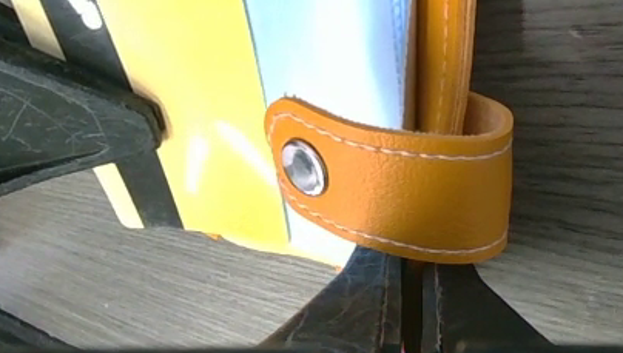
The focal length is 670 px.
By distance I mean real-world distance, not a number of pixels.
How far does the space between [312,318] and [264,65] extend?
65 mm

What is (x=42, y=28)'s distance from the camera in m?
0.166

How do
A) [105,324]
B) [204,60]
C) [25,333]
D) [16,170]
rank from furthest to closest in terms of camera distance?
[25,333] → [105,324] → [16,170] → [204,60]

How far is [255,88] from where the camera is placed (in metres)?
0.147

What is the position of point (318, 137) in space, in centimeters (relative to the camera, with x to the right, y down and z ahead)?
(0.2, -0.6, 10.7)

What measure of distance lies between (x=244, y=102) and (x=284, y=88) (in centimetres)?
1.7

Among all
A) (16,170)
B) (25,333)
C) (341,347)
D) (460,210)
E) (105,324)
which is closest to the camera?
(341,347)

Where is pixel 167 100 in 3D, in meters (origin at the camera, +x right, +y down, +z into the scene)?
(-0.034, -0.018, 0.168)

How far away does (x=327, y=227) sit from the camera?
0.378 feet

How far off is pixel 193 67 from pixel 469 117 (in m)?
0.069

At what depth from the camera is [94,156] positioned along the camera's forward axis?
0.177m

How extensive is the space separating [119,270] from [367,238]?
0.208 metres

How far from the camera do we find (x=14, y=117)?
0.170 meters

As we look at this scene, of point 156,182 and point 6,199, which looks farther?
point 6,199

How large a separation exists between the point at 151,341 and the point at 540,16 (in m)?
0.247

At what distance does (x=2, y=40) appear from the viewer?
6.49 inches

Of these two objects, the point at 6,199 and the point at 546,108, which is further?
the point at 6,199

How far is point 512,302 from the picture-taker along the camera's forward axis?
14.3 cm

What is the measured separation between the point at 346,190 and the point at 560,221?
1.81 inches

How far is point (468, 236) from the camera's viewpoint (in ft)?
0.337

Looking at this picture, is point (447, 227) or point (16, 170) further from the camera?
point (16, 170)

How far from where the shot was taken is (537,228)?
0.129m

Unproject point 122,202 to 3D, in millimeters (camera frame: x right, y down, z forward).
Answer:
(-51, 7, 198)
